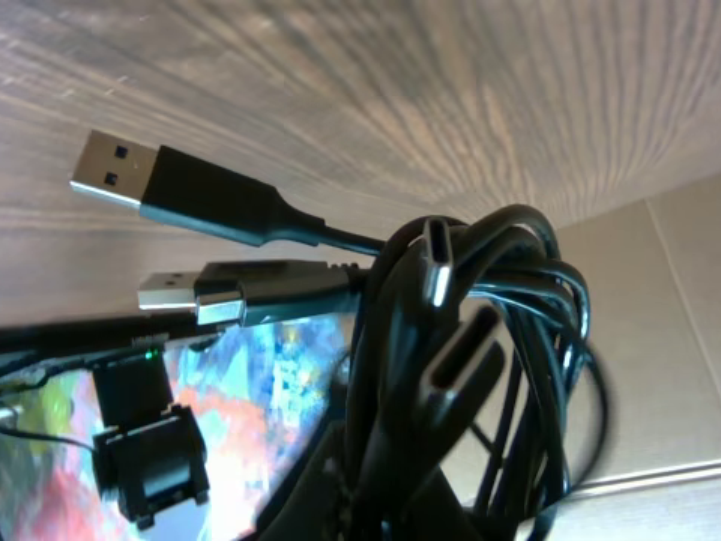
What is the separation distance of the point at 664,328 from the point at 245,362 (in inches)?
33.10

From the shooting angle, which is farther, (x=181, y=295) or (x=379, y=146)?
(x=379, y=146)

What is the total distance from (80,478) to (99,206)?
1.317 m

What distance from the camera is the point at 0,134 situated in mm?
143

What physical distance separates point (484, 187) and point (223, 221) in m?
0.286

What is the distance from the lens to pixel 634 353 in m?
0.791

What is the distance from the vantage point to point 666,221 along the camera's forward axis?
2.559 ft

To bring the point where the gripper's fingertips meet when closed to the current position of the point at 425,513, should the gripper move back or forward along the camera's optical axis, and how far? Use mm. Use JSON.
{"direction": "back", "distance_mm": 36}

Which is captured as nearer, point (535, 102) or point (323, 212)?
point (535, 102)

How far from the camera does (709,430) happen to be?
74.5cm

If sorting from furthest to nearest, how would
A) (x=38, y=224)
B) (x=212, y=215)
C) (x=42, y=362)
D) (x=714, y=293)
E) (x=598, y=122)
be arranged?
(x=714, y=293)
(x=42, y=362)
(x=598, y=122)
(x=38, y=224)
(x=212, y=215)

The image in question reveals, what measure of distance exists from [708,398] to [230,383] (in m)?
0.934

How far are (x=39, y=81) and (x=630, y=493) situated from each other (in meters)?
0.935

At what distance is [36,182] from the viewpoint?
0.176 metres

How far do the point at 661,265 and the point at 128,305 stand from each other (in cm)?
78.4

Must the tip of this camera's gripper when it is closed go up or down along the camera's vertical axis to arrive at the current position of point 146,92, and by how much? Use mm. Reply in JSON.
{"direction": "up", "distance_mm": 85}

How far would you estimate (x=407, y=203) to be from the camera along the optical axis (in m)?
0.348

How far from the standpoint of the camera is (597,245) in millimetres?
822

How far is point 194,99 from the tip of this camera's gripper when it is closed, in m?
0.117

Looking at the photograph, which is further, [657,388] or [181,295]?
[657,388]

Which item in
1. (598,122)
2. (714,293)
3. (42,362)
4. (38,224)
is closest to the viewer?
(38,224)

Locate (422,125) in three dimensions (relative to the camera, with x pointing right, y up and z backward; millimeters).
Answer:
(28, 65, -219)

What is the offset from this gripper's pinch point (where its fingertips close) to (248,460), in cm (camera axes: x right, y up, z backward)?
(-25.3, -39.2, -100.7)

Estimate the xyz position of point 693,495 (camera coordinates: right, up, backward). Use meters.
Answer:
(0.531, -0.358, -0.747)

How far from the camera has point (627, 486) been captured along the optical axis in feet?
2.558

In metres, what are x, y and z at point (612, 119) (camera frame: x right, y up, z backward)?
(0.153, 0.092, -0.289)

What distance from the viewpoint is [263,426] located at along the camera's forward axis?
3.586 feet
